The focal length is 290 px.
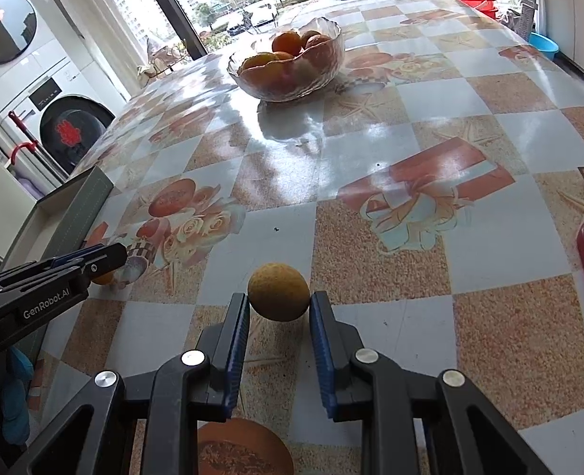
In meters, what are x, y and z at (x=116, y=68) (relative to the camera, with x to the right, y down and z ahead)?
(-1.075, -1.040, 1.344)

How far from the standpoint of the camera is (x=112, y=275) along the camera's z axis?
0.661ft

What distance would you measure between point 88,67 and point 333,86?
1974mm

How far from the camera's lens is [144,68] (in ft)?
4.145

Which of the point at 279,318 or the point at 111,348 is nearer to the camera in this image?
the point at 279,318

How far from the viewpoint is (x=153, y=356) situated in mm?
146

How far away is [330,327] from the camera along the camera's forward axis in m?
0.097

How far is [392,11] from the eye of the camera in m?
0.357

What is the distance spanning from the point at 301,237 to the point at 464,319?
94 millimetres

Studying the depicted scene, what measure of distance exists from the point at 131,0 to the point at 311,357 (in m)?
2.115

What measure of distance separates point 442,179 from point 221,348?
0.141 meters

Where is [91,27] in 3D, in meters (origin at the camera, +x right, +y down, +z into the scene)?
(-1.184, -1.252, 1.094)

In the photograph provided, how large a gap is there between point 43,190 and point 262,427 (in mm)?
1545

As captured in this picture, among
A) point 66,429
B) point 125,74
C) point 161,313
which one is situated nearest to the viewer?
point 66,429

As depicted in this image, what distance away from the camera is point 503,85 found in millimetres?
172

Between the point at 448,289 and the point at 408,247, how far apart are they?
0.029 m

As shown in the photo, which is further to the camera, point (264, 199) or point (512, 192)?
point (264, 199)

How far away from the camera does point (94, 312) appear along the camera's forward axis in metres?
0.188

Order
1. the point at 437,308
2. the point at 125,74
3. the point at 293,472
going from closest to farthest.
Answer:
the point at 293,472 → the point at 437,308 → the point at 125,74

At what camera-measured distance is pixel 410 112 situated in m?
0.191

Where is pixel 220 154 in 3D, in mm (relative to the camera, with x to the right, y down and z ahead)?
(-64, -74, 247)

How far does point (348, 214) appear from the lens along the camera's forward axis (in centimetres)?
15.7

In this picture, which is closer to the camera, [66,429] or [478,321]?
[66,429]
